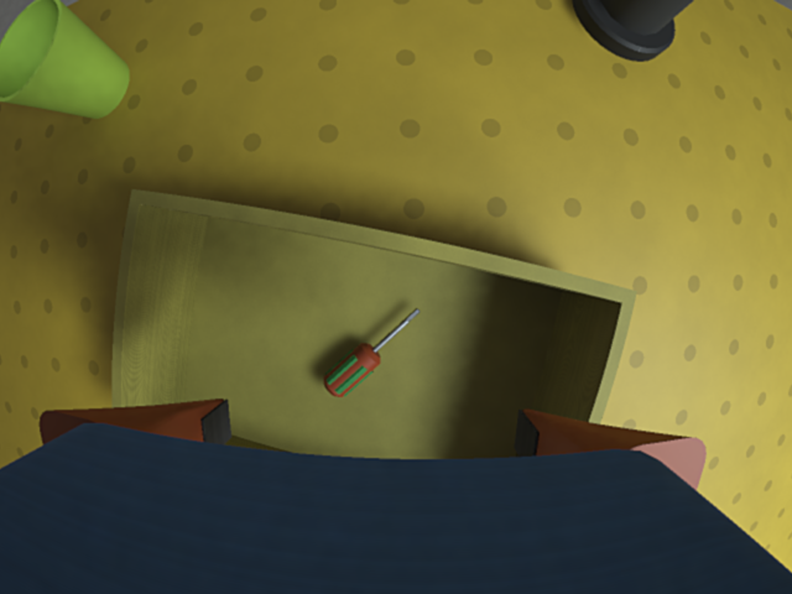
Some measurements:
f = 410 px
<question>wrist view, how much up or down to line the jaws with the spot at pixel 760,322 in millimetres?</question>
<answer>up by 16 mm</answer>
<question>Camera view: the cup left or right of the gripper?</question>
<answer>left</answer>
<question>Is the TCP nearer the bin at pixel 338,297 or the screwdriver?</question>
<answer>the screwdriver</answer>
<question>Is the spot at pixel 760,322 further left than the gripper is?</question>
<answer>nope</answer>
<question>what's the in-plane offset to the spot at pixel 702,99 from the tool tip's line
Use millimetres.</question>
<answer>right by 268 mm; up by 205 mm</answer>
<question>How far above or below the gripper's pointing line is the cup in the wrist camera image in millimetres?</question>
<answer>up by 198 mm</answer>
